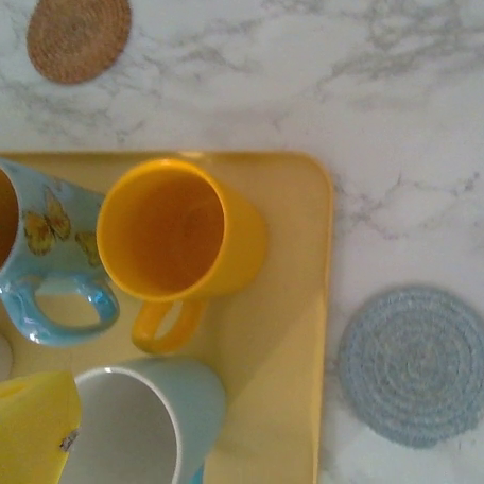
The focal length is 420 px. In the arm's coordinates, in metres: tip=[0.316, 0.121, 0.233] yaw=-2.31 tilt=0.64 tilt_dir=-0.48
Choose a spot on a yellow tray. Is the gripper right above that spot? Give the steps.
Yellow tray: pixel (259, 335)
Where the gripper would land: (343, 338)
Error right in the image ≈ -0.062 m
Error up in the image ≈ 0.001 m
Image right, in the arm's axes = (cos(yaw), sin(yaw)) = (cos(-2.31), sin(-2.31)) = (-0.674, -0.739)
Image up, in the arm's axes = (-sin(yaw), cos(yaw)) = (0.739, -0.674)
Move = error right · image right + error up · image up = -0.062 · (-0.674, -0.739) + 0.001 · (0.739, -0.674) = (0.043, 0.045) m
New position = tip + move = (0.316, 0.121) + (0.043, 0.045) = (0.359, 0.166) m
Distance to move = √(0.043² + 0.045²) = 0.062 m
Lined up (within 0.02 m)? 0.062 ≥ 0.02, so no
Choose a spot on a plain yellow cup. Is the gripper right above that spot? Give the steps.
Plain yellow cup: pixel (179, 237)
Where the gripper would land: (343, 338)
Error right in the image ≈ -0.123 m
Error up in the image ≈ 0.075 m
Image right, in the arm's axes = (cos(yaw), sin(yaw)) = (cos(-2.31), sin(-2.31)) = (-0.674, -0.739)
Image up, in the arm's axes = (-sin(yaw), cos(yaw)) = (0.739, -0.674)
Move = error right · image right + error up · image up = -0.123 · (-0.674, -0.739) + 0.075 · (0.739, -0.674) = (0.138, 0.040) m
New position = tip + move = (0.316, 0.121) + (0.138, 0.040) = (0.454, 0.161) m
Distance to move = √(0.138² + 0.040²) = 0.144 m
Lined up (within 0.02 m)? 0.144 ≥ 0.02, so no
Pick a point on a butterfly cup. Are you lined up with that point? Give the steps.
Butterfly cup: pixel (4, 221)
Where the gripper would land: (343, 338)
Error right in the image ≈ -0.243 m
Error up in the image ≈ 0.084 m
Image right, in the arm's axes = (cos(yaw), sin(yaw)) = (cos(-2.31), sin(-2.31)) = (-0.674, -0.739)
Image up, in the arm's axes = (-sin(yaw), cos(yaw)) = (0.739, -0.674)
Move = error right · image right + error up · image up = -0.243 · (-0.674, -0.739) + 0.084 · (0.739, -0.674) = (0.226, 0.123) m
New position = tip + move = (0.316, 0.121) + (0.226, 0.123) = (0.542, 0.244) m
Distance to move = √(0.226² + 0.123²) = 0.257 m
Lined up (within 0.02 m)? 0.257 ≥ 0.02, so no
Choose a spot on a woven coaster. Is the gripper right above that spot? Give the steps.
Woven coaster: pixel (81, 22)
Where the gripper would land: (343, 338)
Error right in the image ≈ -0.231 m
Error up in the image ≈ 0.280 m
Image right, in the arm's axes = (cos(yaw), sin(yaw)) = (cos(-2.31), sin(-2.31)) = (-0.674, -0.739)
Image up, in the arm's axes = (-sin(yaw), cos(yaw)) = (0.739, -0.674)
Move = error right · image right + error up · image up = -0.231 · (-0.674, -0.739) + 0.280 · (0.739, -0.674) = (0.363, -0.018) m
New position = tip + move = (0.316, 0.121) + (0.363, -0.018) = (0.679, 0.103) m
Distance to move = √(0.363² + (-0.018)²) = 0.363 m
Lined up (within 0.02 m)? 0.363 ≥ 0.02, so no
